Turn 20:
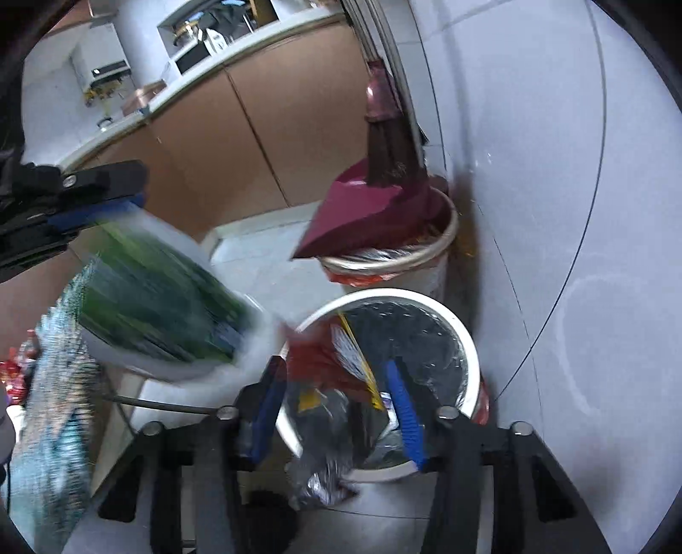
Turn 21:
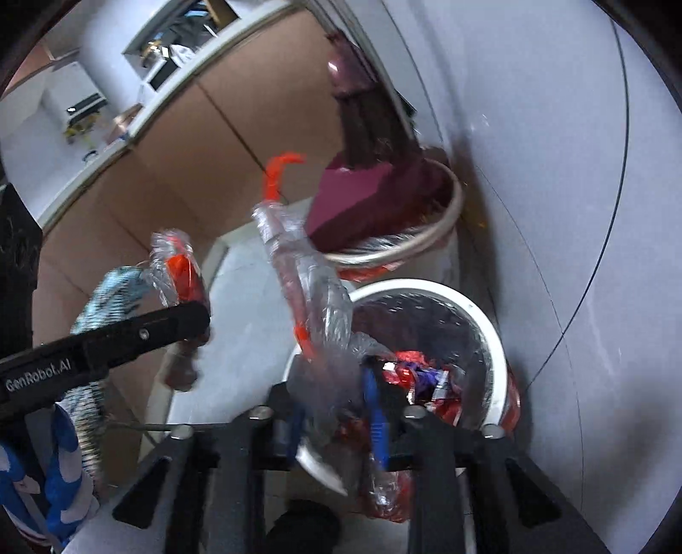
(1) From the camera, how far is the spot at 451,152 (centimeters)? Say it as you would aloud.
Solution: forty-eight centimetres
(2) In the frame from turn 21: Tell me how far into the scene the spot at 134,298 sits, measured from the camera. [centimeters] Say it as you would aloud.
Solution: thirty-one centimetres
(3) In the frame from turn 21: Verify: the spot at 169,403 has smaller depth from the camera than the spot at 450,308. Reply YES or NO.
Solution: NO
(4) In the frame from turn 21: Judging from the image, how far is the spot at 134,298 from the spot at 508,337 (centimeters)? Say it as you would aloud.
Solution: sixty-two centimetres
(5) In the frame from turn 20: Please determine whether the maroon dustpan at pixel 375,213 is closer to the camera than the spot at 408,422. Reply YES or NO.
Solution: NO
